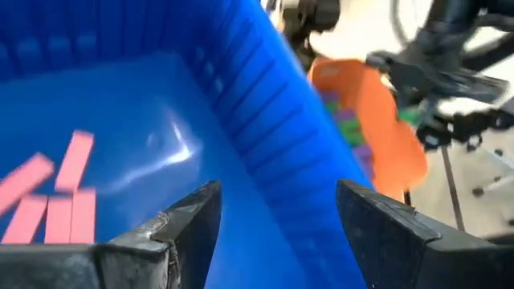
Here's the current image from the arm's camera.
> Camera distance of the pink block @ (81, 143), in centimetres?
34.7 cm
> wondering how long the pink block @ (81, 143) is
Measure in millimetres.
83 mm
